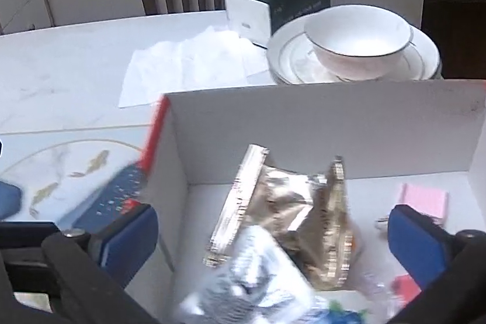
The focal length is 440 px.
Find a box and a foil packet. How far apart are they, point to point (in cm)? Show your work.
Box: at (454, 135), depth ≈ 37.2 cm
Foil packet: at (301, 210), depth ≈ 28.5 cm
Offset across the image ≈ 15.1 cm
Depth offset = 37.2 - 28.5 = 8.7 cm
Total distance = sqrt(offset across the image^2 + depth offset^2) = sqrt(15.1^2 + 8.7^2) = 17.4 cm
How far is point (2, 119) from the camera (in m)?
0.52
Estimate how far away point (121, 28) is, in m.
0.71
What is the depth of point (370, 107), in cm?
35.7
